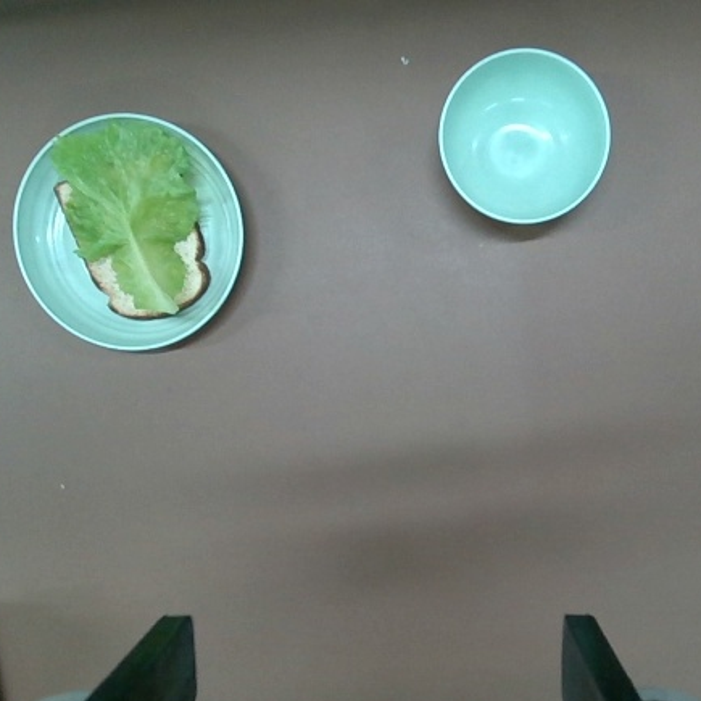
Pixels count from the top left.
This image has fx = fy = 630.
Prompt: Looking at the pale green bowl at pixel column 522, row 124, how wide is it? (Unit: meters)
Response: 0.136 meters

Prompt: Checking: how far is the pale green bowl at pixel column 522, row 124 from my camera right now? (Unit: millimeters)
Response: 526 millimeters

